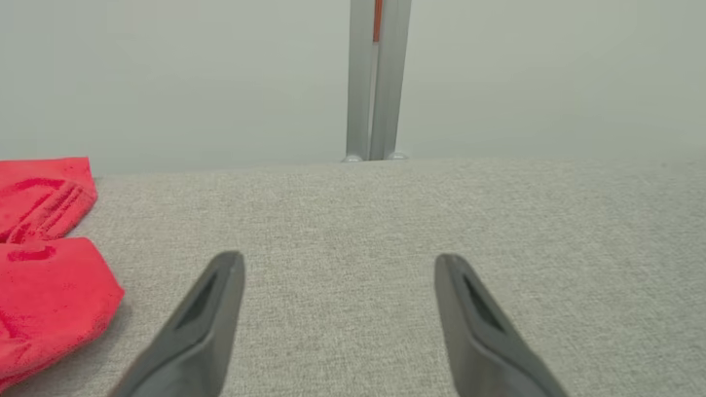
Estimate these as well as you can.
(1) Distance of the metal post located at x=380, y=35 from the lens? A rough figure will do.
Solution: It's about 65 cm away.
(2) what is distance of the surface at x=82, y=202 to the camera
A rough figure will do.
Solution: Its depth is about 30 cm.
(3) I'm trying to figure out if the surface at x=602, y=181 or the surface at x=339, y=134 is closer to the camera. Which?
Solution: Should be the surface at x=602, y=181.
